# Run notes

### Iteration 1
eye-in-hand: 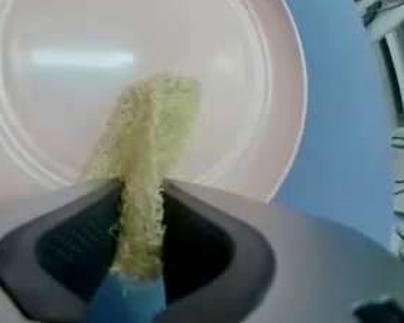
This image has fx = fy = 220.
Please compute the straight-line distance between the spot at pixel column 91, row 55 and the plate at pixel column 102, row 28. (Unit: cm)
2.1 cm
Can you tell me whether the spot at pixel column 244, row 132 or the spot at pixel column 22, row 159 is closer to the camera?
the spot at pixel column 22, row 159
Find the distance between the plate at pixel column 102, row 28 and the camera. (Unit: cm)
10.9 cm

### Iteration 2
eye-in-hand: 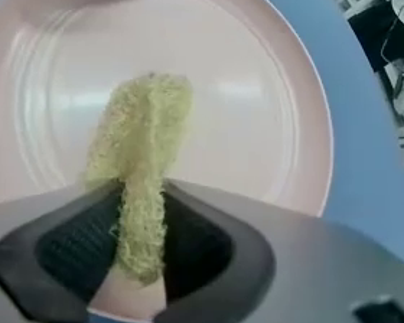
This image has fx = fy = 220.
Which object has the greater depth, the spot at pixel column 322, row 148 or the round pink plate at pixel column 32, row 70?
the spot at pixel column 322, row 148
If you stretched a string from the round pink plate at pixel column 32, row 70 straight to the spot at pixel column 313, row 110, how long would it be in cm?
21.3 cm
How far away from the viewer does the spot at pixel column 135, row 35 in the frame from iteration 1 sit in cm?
12.0 cm
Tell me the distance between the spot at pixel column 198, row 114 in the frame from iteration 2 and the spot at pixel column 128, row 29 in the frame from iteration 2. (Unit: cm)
8.1 cm
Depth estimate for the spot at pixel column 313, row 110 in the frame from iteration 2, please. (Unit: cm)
18.2 cm
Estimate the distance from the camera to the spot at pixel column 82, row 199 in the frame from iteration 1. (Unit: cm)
8.4 cm
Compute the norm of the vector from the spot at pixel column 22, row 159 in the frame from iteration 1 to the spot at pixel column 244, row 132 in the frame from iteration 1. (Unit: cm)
14.2 cm
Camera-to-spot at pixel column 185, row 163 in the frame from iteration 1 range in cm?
14.1 cm
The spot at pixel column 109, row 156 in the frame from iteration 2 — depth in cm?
12.1 cm
